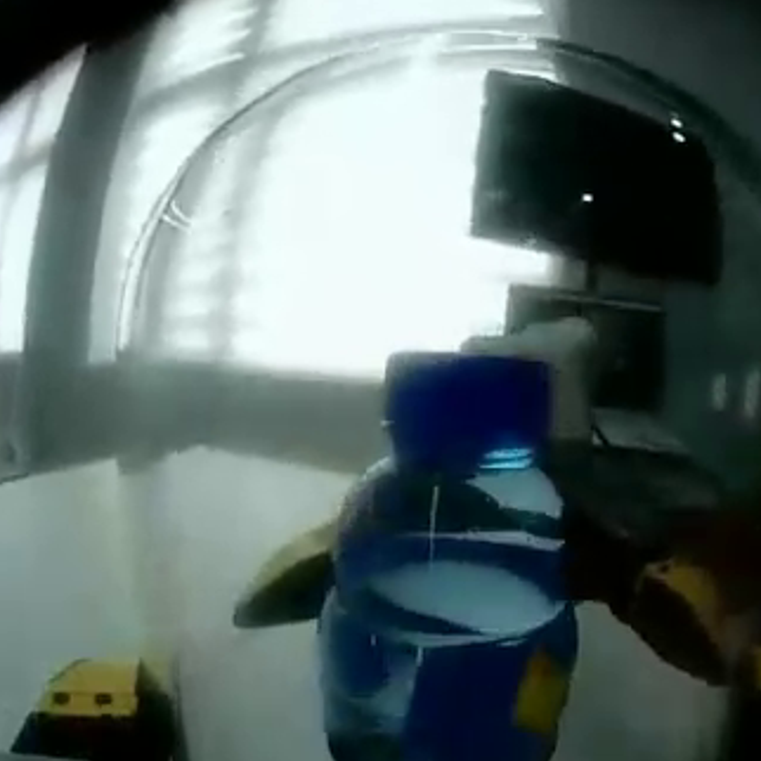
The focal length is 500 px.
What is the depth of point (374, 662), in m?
0.100
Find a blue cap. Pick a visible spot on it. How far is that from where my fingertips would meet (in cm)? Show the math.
Where the fingertips would meet: pixel (444, 644), depth: about 12.4 cm
Blue cap: pixel (454, 407), depth: about 10.3 cm
Forward = object depth - fingertip depth = 10.3 - 12.4 = -2.1 cm
Right of the fingertips: about 0.3 cm
Down from the fingertips: about -5.9 cm
Distance = sqrt(forward^2 + right^2 + down^2) = sqrt((-2.1)^2 + 0.3^2 + (-5.9)^2) = 6.3 cm
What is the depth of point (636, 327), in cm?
97.9
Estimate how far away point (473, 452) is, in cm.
10.3
